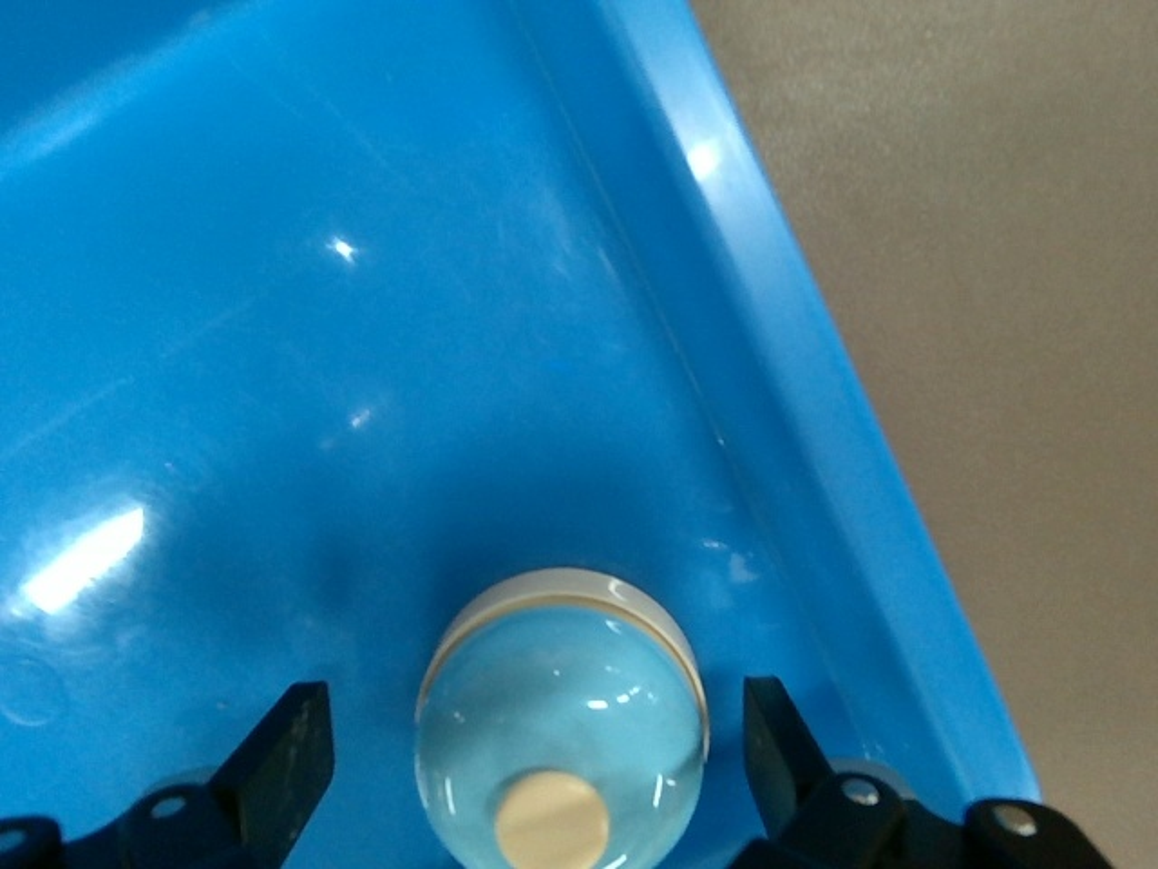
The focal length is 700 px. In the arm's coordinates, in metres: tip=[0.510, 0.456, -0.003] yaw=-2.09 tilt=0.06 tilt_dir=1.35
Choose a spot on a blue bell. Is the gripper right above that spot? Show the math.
Blue bell: pixel (561, 726)
Spot straight below the gripper: (537, 692)
Offset right in the image ≈ 0.009 m
Offset up in the image ≈ 0.013 m (measured parallel to the ground, though from here the point appears below the landing spot)
Image right, in the arm's axes = (cos(yaw), sin(yaw)) = (cos(-2.09), sin(-2.09)) = (-0.496, -0.868)
Image up, in the arm's axes = (-sin(yaw), cos(yaw)) = (0.868, -0.496)
Move = offset right × image right + offset up × image up = 0.009 × (-0.496, -0.868) + 0.013 × (0.868, -0.496) = (0.007, -0.014) m
Target = tip + move = (0.510, 0.456) + (0.007, -0.014) = (0.517, 0.442) m
Length of the move = √(0.007² + (-0.014)²) = 0.016 m
Lined up (within 0.02 m)? 0.016 < 0.02, so yes
